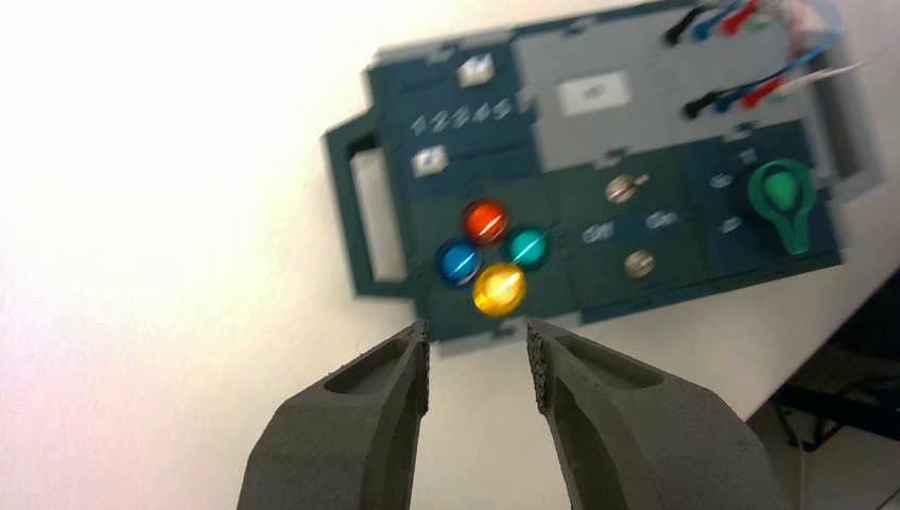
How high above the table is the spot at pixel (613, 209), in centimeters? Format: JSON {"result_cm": 8.7}
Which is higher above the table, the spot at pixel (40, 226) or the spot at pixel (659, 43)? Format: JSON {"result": "spot at pixel (659, 43)"}
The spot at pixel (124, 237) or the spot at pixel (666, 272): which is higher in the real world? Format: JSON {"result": "spot at pixel (666, 272)"}
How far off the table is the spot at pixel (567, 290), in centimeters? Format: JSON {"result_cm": 8.8}
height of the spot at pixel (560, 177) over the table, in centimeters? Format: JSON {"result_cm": 8.7}
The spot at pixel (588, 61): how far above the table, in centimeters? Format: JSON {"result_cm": 8.6}
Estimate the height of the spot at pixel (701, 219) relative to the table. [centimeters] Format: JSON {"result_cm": 8.7}
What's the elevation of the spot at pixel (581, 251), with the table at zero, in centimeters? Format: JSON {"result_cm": 8.8}
